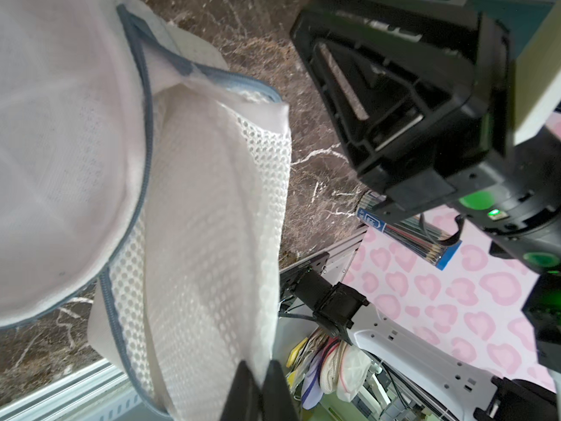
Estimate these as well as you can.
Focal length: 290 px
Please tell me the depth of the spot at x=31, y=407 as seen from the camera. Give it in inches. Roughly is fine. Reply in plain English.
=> The distance from the camera to the spot at x=31, y=407 is 10 inches.
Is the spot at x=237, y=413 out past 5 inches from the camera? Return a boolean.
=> false
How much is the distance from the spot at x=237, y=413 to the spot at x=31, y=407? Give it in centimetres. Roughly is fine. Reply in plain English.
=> The 3D distance between the spot at x=237, y=413 and the spot at x=31, y=407 comes to 33 centimetres.
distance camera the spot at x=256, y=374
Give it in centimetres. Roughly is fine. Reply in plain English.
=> The distance between the lens and the spot at x=256, y=374 is 8 centimetres.
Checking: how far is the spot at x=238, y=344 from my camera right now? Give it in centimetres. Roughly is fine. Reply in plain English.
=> From the lens, the spot at x=238, y=344 is about 9 centimetres away.
